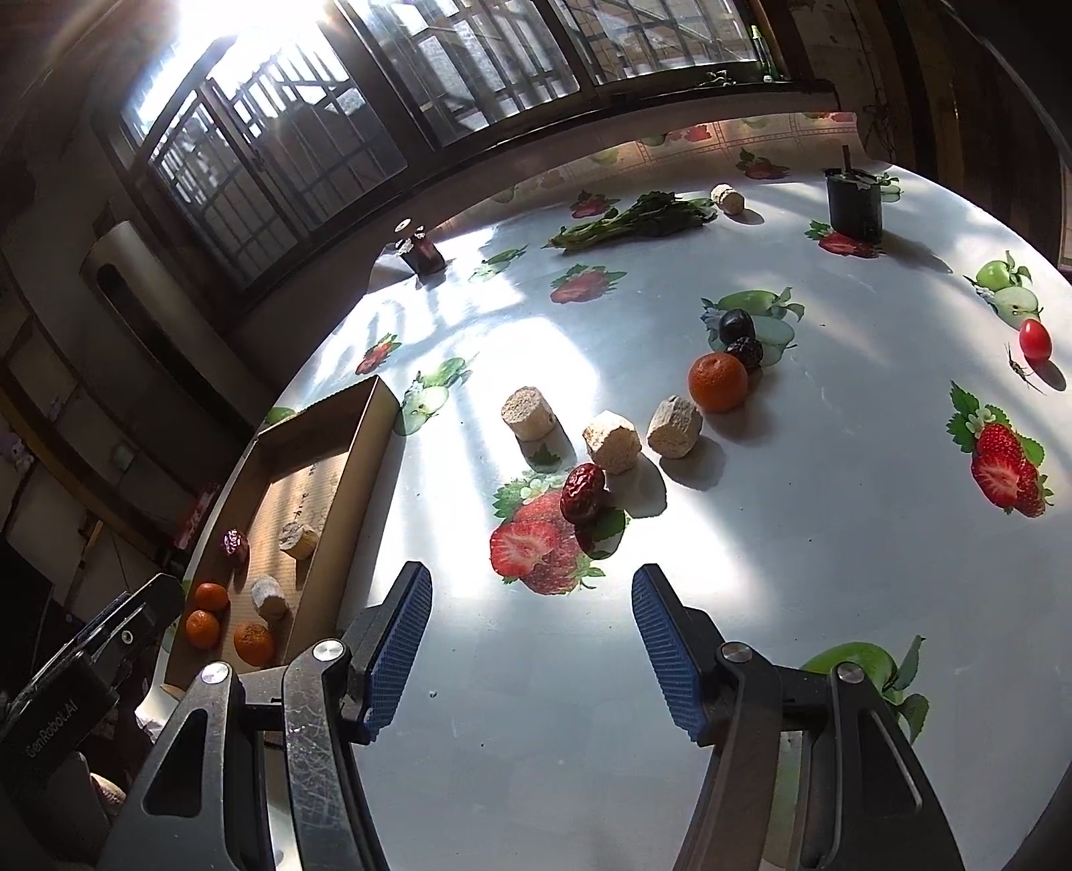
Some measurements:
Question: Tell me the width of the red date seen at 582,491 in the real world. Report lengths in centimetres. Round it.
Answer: 2 cm

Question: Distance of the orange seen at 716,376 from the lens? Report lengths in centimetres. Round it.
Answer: 19 cm

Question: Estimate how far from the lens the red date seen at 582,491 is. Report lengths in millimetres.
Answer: 191 mm

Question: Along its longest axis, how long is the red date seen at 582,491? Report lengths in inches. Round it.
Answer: 1 in

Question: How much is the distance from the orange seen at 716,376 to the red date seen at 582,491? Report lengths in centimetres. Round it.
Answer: 9 cm

